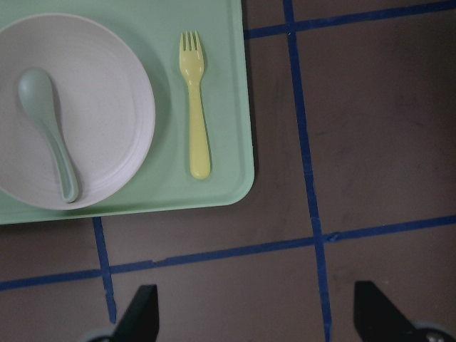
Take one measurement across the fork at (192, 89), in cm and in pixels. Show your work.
True size ≈ 15.8 cm
Opposite edges: (189, 32), (199, 179)
Size in pixels = sqrt((199 - 189)^2 + (179 - 32)^2) = 147 px
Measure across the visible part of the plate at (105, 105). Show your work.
True size ≈ 19.4 cm
Opposite edges: (77, 16), (77, 207)
Size in pixels = 207 - 16 = 191 px
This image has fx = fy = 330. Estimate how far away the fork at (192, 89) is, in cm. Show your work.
Distance from the camera = focal length * true size / size in pixels = 330 * 15.8 / 147 = 35.5 cm
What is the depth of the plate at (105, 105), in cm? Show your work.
Distance from the camera = focal length * true size / size in pixels = 330 * 19.4 / 191 = 33.5 cm
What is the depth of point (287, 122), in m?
0.367
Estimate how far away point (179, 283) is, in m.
0.382
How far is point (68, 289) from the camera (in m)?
0.379
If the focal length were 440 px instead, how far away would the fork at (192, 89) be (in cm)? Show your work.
Distance from the camera = focal length * true size / size in pixels = 440 * 15.8 / 147 = 47.3 cm
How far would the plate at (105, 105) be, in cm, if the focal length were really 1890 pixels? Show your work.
Distance from the camera = focal length * true size / size in pixels = 1890 * 19.4 / 191 = 192.0 cm
